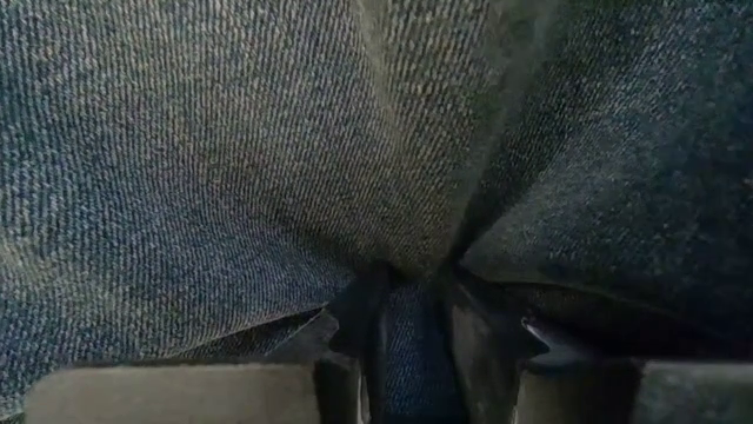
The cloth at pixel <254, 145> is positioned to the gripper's left.
